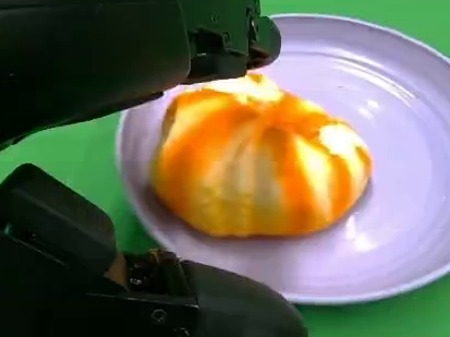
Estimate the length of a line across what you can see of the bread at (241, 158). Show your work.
Physical size ≈ 9.9 cm
Endpoints: (165, 115), (341, 216)
Apparent size = √((341 − 165)² + (216 − 115)²) = 203 px
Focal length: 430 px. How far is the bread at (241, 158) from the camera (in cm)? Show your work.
Depth = focal length × physical size ÷ apparent size = 430 × 9.9 ÷ 203 = 21.0 cm
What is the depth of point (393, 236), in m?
0.206
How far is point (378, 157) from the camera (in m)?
0.235
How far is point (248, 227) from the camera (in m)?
0.199
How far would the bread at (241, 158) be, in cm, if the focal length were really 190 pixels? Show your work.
Depth = focal length × physical size ÷ apparent size = 190 × 9.9 ÷ 203 = 9.3 cm
